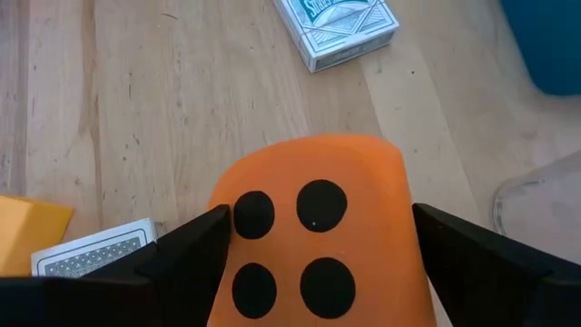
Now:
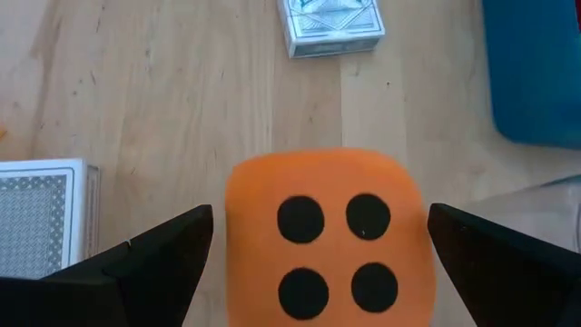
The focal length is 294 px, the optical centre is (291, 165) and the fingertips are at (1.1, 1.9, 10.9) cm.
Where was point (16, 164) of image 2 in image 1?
[92, 238]
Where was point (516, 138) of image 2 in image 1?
[563, 93]
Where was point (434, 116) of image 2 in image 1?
[469, 92]
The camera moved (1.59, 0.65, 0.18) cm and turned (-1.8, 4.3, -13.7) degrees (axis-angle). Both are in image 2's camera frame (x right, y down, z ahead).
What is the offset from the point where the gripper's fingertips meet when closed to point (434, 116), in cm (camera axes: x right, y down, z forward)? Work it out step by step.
Same point in image 1: (469, 92)
Lens distortion: small
Corrected for the turn = (469, 92) rotated by (1.8, -4.3, 13.7) degrees = (454, 126)
Parallax in x = 454 − 434 = 20 px
Pixels from centre = 454 − 291 = 163 px
Depth = (focal length × move right − pixels from centre × move ahead) / parallax = (294 × 1.59 − 163 × 0.18) / 20 = (467.46 − 29.34) / 20 = 438.12 / 20 = 21.9 cm
Right of the camera = (x − centre x) × depth / focal length = (434 − 291) × 21.9 / 294 = 10.7 cm
Down from the camera = (y − centre y) × depth / focal length = (116 − 165) × 21.9 / 294 = -3.6 cm
From the fingertips = (right, down, depth) − fingertips = (10.7, -3.6, 21.9) − (1.1, 1.9, 10.9) = (9.6, -5.5, 11.0) cm
Between the fingers? no
